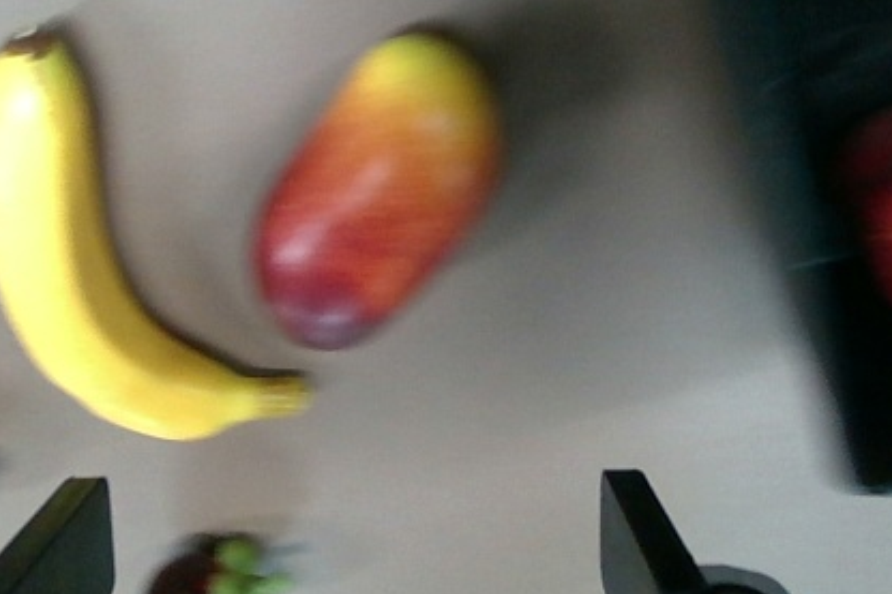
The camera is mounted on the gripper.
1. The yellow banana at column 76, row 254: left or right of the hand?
left
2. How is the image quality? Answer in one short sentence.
The photo is somewhat blurry and grainy, with soft shadows on the surface.
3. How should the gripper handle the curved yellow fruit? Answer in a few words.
Grip gently around its middle.
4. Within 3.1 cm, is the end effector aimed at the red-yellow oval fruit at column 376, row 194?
nope
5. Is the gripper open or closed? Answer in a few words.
It is open.
